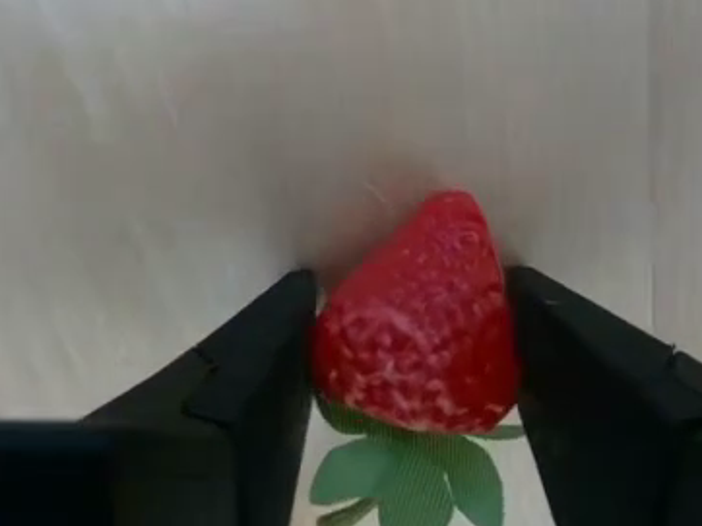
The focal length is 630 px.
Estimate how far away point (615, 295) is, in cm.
11.0
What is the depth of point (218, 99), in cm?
9.8
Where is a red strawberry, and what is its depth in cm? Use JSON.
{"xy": [415, 363], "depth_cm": 8.8}
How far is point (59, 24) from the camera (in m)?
0.09
